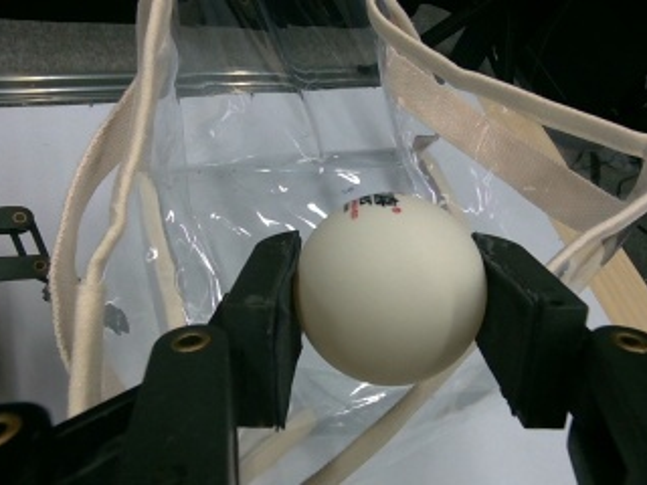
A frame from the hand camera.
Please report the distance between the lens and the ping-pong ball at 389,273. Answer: 3.2 inches
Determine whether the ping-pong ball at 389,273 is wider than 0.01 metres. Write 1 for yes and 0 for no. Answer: 1
